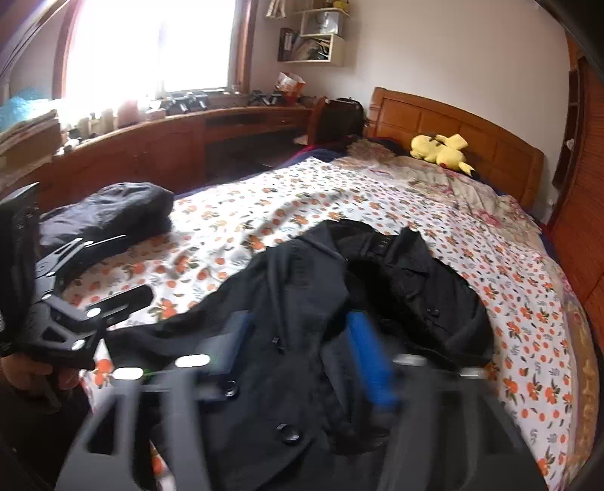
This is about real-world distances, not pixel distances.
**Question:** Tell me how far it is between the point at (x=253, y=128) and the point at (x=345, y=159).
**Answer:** About 0.68 m.

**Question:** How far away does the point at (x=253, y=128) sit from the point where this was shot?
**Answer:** About 1.38 m.

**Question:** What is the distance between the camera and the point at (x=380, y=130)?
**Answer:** About 1.60 m.

